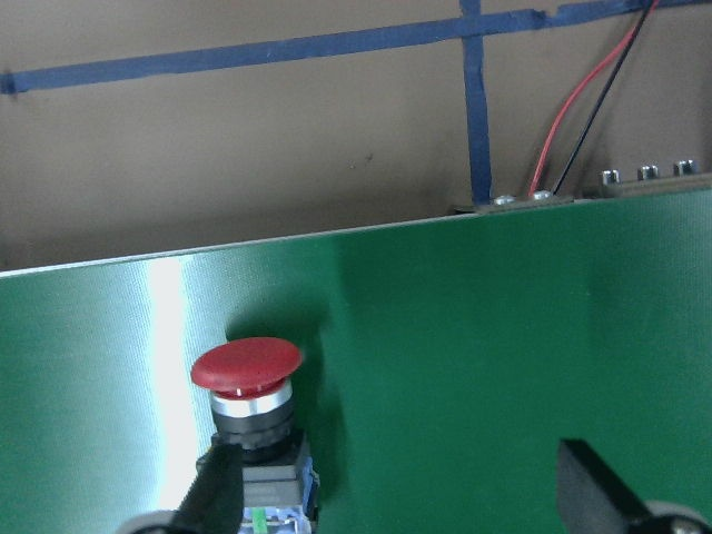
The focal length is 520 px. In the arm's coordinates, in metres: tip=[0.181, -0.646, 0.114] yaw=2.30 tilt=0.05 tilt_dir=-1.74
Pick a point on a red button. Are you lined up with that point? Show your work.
Red button: pixel (246, 378)
Spot straight below the gripper: (391, 402)
Offset right in the picture ~ -0.051 m
Offset up in the picture ~ 0.018 m
Picture right, in the arm's axes = (cos(yaw), sin(yaw)) = (cos(2.30), sin(2.30)) = (-0.666, 0.746)
Picture up, in the arm's axes = (-sin(yaw), cos(yaw)) = (-0.746, -0.666)
Move = offset right * picture right + offset up * picture up = -0.051 * (-0.666, 0.746) + 0.018 * (-0.746, -0.666) = (0.021, -0.050) m
Target = tip + move = (0.181, -0.646) + (0.021, -0.050) = (0.202, -0.696) m
Distance to move = sqrt(0.021**2 + (-0.050)**2) = 0.054 m
Lined up (within 0.02 m)? 0.054 >= 0.02, so no
